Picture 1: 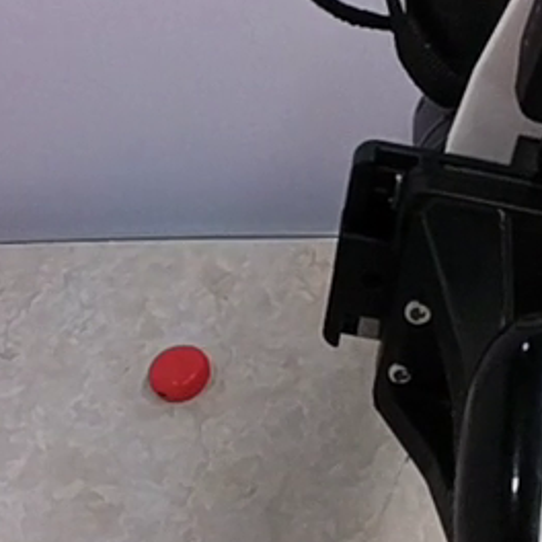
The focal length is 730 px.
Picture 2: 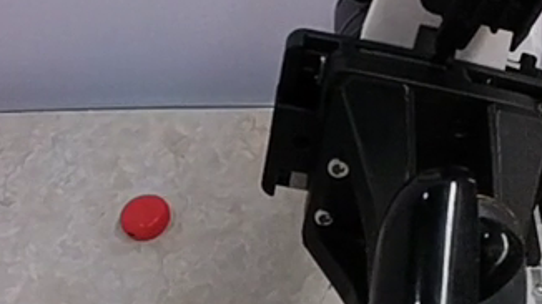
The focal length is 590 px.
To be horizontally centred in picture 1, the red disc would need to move right.
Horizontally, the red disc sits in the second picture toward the left.
